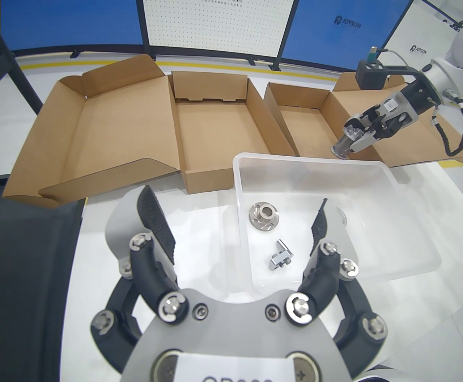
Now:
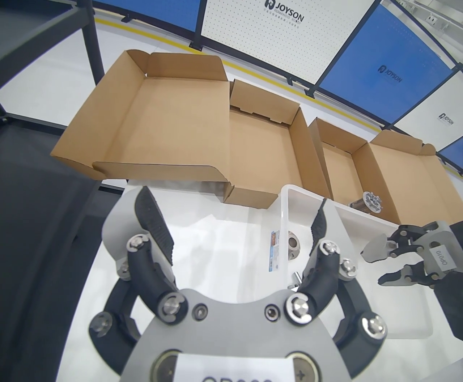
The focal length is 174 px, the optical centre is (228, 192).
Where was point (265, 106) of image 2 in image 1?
[212, 88]
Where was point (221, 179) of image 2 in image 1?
[168, 170]
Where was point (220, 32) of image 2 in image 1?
[168, 35]
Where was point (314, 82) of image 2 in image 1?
[275, 55]
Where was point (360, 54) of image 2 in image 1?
[311, 12]
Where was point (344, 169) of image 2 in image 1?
[312, 125]
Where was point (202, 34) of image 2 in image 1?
[151, 43]
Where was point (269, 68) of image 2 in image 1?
[226, 56]
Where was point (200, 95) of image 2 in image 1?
[140, 98]
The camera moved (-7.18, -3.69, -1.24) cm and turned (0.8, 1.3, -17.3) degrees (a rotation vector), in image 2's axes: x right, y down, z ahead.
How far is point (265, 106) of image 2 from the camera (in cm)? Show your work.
In image 1: (212, 88)
Lens distortion: small
Corrected for the turn = (212, 88) rotated by (-0.8, -1.3, 17.3) degrees = (239, 91)
Disparity in x = 239 − 265 = -26 px
Pixels from centre = 239 − 228 = 11 px
Depth = (focal length × move right − pixels from centre × move ahead) / disparity = (174 × (-7.18) − 11 × (-1.24)) / (-26) = (-1249.32 − (-13.64)) / (-26) = -1235.68 / (-26) = 47.5 cm
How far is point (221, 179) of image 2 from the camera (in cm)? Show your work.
In image 1: (168, 170)
Lens distortion: small
Corrected for the turn = (168, 170) rotated by (-0.8, -1.3, 17.3) degrees = (173, 155)
Disparity in x = 173 − 221 = -48 px
Pixels from centre = 173 − 228 = -55 px
Depth = (focal length × move right − pixels from centre × move ahead) / disparity = (174 × (-7.18) − (-55) × (-1.24)) / (-48) = (-1249.32 − 68.2) / (-48) = -1317.52 / (-48) = 27.4 cm
